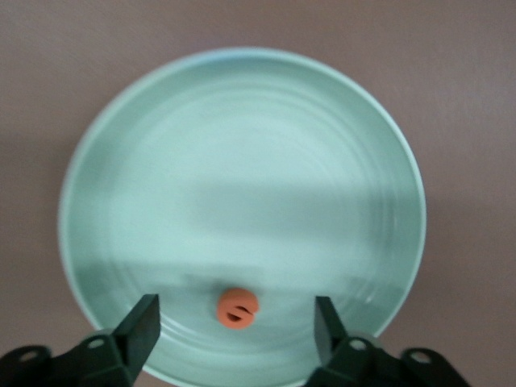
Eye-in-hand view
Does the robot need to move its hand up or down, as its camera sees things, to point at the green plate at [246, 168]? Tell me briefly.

Up, toward the green plate.

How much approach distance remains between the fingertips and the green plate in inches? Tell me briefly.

1.0 inches or so.

